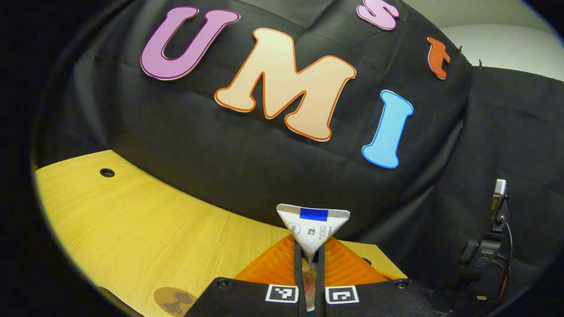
1. Say how much deeper the point at x=188, y=242 sits than the point at x=284, y=245.
22.1 cm
2. What's the distance to the point at x=220, y=271 from the camera position?
30.1 cm
3. Looking at this photo, what's the depth of the point at x=191, y=69?
44.6 cm
4. Which of the point at x=178, y=181 or the point at x=187, y=277 is the shorter distance from the camera?
the point at x=187, y=277
5. Please determine how far apart the point at x=187, y=277 and the point at x=191, y=69 are.
56.3 cm
